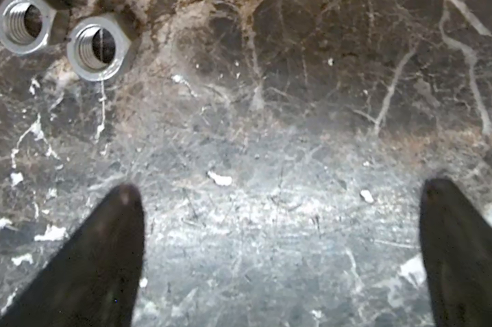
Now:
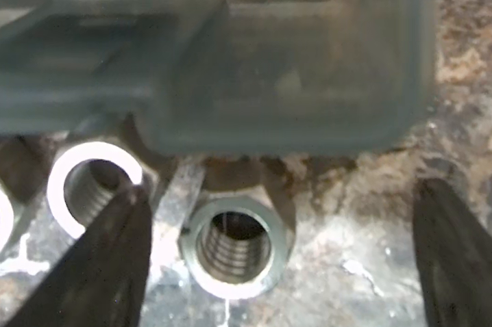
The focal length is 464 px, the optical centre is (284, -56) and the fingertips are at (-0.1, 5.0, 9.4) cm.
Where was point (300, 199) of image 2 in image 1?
[144, 36]
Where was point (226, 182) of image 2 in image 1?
[95, 17]
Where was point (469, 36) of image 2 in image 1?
out of view
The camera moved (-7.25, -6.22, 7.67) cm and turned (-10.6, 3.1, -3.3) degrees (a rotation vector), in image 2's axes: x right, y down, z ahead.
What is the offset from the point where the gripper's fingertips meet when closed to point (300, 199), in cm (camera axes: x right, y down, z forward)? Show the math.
Match in image 1: (144, 36)
Lens distortion: small
Without the rotation = (144, 36) rotated by (10.6, -3.1, 3.3) degrees = (116, -59)
Shift in y = -59 - 199 = -258 px
Pixels from centre = -59 - (-56) = -3 px
Depth = (focal length * move down - pixels from centre * move ahead) / shift = (464 * (-6.22) - (-3) * 7.67) / (-258) = (-2886.08 - (-23.01)) / (-258) = -2863.07 / (-258) = 11.1 cm
Right of the camera ~ 0.4 cm
Down from the camera ~ 5.7 cm
Offset = (right, down, depth) - fingertips = (0.4, 5.7, 11.1) - (-0.1, 5.0, 9.4) = (0.5, 0.7, 1.7) cm
Is that point where the fingertips would close? maybe
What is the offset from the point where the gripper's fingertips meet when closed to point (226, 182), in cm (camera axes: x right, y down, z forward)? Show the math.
Match in image 1: (95, 17)
Lens distortion: small
Without the rotation = (95, 17) rotated by (10.6, -3.1, 3.3) degrees = (66, -81)
Shift in y = -81 - 182 = -263 px
Pixels from centre = -81 - (-56) = -25 px
Depth = (focal length * move down - pixels from centre * move ahead) / shift = (464 * (-6.22) - (-25) * 7.67) / (-263) = (-2886.08 - (-191.75)) / (-263) = -2694.33 / (-263) = 10.2 cm
Right of the camera ~ -1.3 cm
Down from the camera ~ 4.9 cm
Offset = (right, down, depth) - fingertips = (-1.3, 4.9, 10.2) - (-0.1, 5.0, 9.4) = (-1.2, -0.1, 0.8) cm
Is that point where the fingertips would close? maybe
